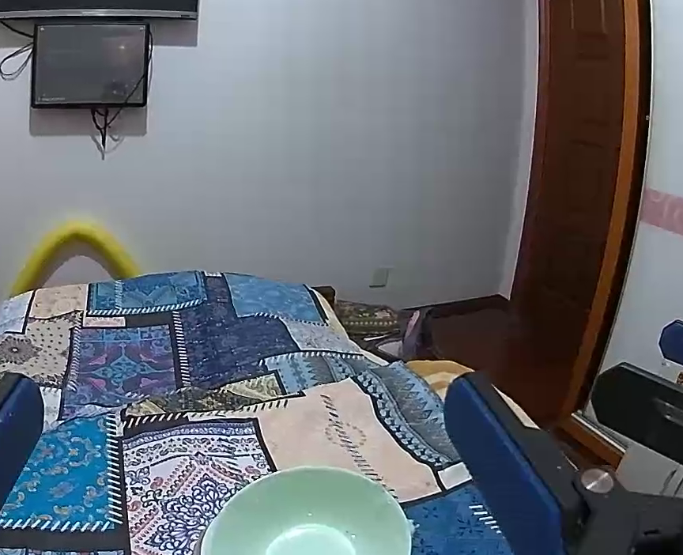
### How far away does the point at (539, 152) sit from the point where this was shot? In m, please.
2.30 meters.

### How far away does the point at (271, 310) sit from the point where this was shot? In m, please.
0.98 meters.

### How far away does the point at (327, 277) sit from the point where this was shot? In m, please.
2.09 meters.

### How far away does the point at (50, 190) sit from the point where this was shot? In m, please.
1.43 meters.

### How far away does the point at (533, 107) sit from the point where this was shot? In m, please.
2.29 meters.

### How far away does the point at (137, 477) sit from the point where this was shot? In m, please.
0.47 meters.

